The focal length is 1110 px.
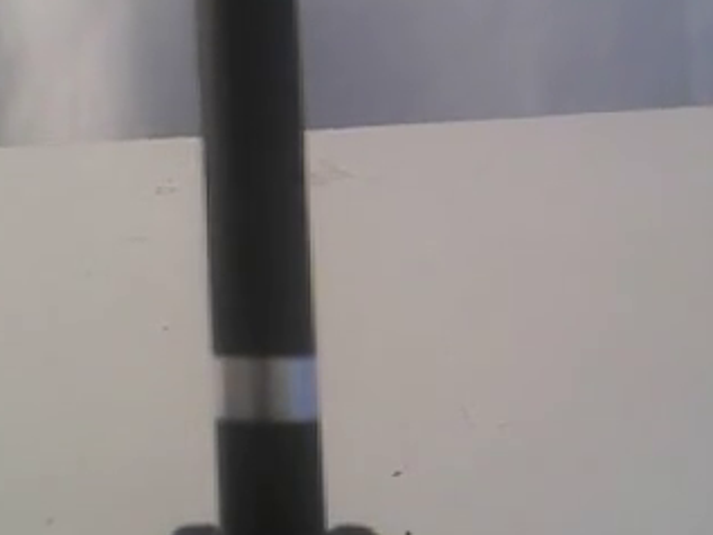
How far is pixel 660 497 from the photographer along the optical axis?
31.7 centimetres

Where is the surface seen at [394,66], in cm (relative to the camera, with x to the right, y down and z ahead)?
(1.9, -10.0, 56.5)

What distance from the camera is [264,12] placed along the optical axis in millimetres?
104

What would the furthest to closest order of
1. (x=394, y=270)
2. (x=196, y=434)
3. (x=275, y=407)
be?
(x=394, y=270), (x=196, y=434), (x=275, y=407)

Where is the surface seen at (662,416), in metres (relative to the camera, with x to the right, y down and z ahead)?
(0.090, 0.045, 0.339)

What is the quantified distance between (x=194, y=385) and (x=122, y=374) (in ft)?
0.104

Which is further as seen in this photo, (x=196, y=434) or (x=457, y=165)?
(x=457, y=165)

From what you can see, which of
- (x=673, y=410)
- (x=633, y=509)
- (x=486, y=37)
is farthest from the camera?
(x=486, y=37)

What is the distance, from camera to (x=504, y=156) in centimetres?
45.8

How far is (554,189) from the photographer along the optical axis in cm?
43.4

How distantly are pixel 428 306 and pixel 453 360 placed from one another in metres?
0.030

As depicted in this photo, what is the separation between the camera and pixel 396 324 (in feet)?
1.289

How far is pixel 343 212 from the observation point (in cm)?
45.1

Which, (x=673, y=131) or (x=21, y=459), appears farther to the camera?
(x=673, y=131)

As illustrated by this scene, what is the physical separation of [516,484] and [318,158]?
20.3cm

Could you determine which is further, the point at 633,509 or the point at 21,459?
the point at 21,459

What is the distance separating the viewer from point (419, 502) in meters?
0.330

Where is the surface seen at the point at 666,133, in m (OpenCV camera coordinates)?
(0.119, -0.051, 0.448)

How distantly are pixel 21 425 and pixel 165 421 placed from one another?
57mm

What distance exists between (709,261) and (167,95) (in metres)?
0.321

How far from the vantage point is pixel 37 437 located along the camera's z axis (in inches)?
15.15

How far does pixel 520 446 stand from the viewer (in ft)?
1.117

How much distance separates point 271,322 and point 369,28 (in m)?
0.470
